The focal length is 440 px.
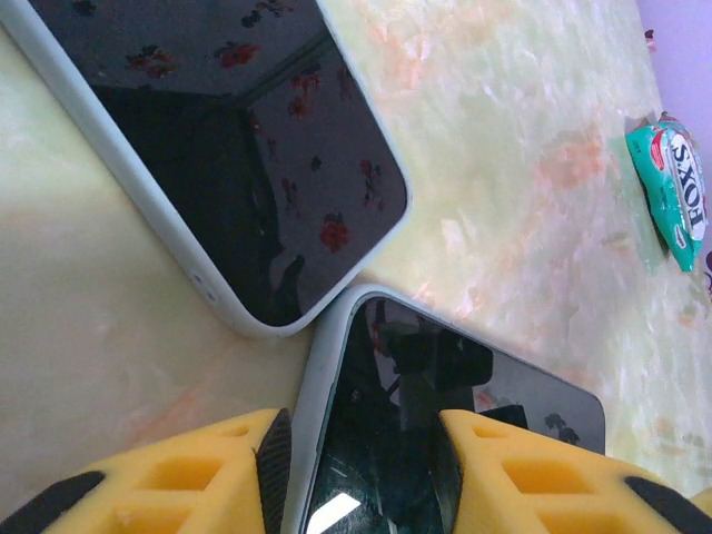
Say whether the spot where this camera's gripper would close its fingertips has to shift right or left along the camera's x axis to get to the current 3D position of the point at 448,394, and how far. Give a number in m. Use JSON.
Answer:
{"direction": "right", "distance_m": 0.026}

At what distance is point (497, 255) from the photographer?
0.624 ft

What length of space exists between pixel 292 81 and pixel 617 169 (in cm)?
32.5

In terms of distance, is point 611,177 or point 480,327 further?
point 611,177

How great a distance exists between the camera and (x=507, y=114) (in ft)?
0.726

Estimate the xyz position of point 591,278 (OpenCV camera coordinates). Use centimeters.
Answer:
(14.3, 0.7, 26.3)

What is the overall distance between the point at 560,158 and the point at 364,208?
0.628 feet

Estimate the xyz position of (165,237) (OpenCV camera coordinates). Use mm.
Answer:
(-40, -6, 91)

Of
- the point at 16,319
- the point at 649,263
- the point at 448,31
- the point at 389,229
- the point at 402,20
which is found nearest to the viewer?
the point at 16,319

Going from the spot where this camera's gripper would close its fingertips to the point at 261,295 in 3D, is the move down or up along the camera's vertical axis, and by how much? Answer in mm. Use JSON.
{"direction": "up", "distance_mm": 23}

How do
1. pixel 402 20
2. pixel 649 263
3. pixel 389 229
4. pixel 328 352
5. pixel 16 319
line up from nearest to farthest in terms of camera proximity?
pixel 16 319 < pixel 328 352 < pixel 389 229 < pixel 402 20 < pixel 649 263

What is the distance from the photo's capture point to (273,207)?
101 mm

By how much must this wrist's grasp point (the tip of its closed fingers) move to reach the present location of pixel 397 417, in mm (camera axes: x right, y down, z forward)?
(10, 9, 17)

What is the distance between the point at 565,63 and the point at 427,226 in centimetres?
22.2

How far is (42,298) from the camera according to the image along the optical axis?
3.04 inches

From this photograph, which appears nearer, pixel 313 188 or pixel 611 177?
pixel 313 188

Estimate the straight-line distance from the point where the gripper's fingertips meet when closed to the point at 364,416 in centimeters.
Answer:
1.2

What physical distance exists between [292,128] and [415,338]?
65mm

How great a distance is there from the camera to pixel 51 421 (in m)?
0.075

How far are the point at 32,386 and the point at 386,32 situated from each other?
0.154 metres

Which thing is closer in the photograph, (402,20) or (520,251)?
(402,20)

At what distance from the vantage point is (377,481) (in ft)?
0.346

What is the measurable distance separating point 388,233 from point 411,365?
38 mm

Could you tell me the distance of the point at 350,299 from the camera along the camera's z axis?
110 mm

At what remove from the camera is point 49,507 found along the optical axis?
2.13 inches

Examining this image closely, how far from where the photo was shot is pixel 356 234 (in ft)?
0.388

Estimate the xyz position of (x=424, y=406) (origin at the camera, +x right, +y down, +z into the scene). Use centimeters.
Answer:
(1.9, 3.8, 12.0)
